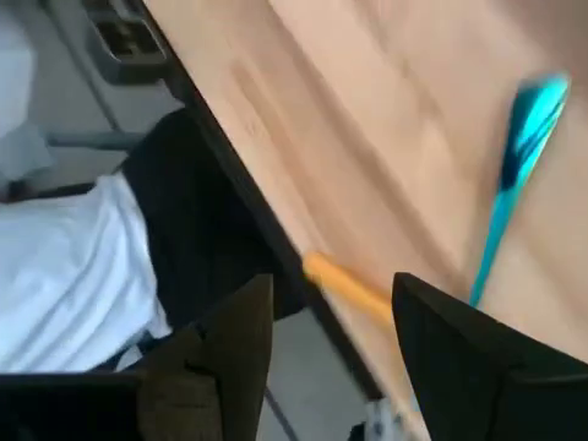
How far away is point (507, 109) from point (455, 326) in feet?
0.461

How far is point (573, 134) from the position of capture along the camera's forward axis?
6.39 inches

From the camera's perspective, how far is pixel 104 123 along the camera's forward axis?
1900 mm

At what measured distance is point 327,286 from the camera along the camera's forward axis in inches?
10.83

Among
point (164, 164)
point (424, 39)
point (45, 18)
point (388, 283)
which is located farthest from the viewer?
point (45, 18)

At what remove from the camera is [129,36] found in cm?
30.6

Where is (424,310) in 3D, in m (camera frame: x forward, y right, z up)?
(0.084, 0.028, -0.019)

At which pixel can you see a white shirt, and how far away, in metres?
[11,282], 0.562 metres

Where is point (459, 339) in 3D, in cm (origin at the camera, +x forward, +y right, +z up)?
(7.0, 3.0, -2.1)

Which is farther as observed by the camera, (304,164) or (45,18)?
(45,18)

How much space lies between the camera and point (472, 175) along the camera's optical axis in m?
0.194

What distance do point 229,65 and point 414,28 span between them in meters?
0.138

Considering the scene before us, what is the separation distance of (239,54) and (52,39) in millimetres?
2680

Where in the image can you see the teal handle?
(521, 153)

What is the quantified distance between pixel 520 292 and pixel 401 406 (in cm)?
11.8

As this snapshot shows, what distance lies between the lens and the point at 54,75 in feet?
7.724

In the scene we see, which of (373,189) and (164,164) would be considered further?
(164,164)

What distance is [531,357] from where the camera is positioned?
0.202 feet

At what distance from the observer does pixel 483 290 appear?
207 millimetres
